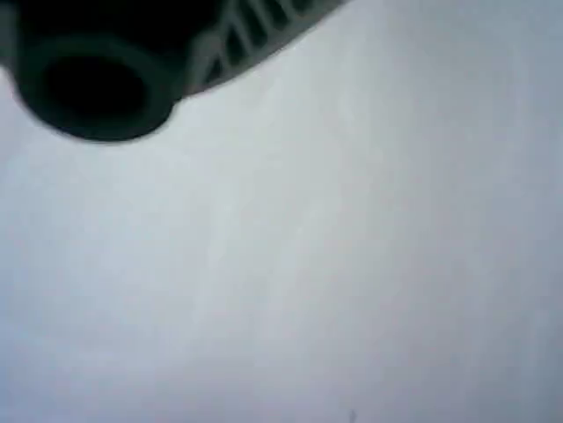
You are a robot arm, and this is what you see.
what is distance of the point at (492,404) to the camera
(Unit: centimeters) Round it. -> 26 cm
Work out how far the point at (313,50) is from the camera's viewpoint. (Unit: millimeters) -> 213 mm
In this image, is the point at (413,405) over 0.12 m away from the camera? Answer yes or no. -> yes
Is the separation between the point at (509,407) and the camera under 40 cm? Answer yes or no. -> yes
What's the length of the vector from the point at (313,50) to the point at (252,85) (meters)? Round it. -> 0.04 m
